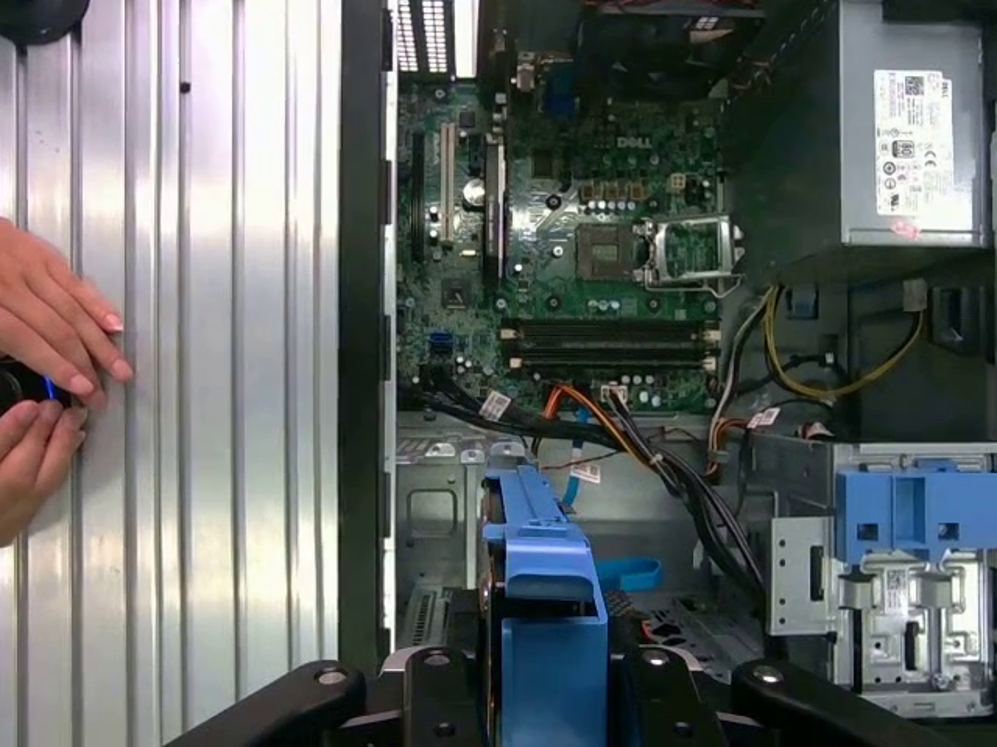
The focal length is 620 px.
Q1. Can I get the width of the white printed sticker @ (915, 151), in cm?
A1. Maybe 4.1 cm.

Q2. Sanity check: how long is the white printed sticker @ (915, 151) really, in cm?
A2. It comes to about 7.8 cm.

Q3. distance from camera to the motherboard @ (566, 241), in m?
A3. I'd estimate 0.460 m.

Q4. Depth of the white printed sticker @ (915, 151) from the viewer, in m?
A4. The white printed sticker @ (915, 151) sits about 0.324 m away.

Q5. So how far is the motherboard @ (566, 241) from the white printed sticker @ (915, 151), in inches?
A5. That's roughly 8.6 in.

